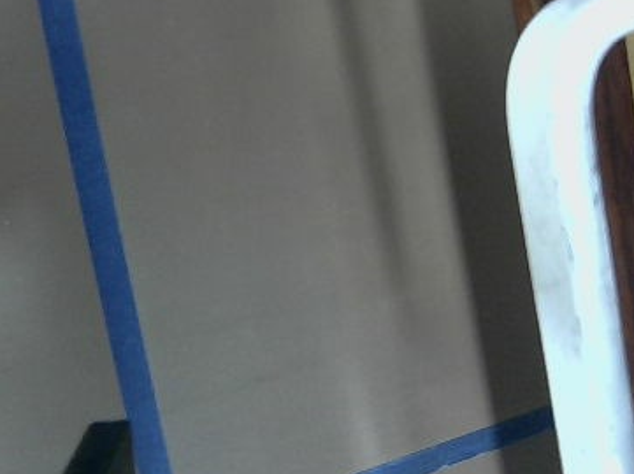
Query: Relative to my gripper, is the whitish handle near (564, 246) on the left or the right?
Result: The whitish handle near (564, 246)? right.
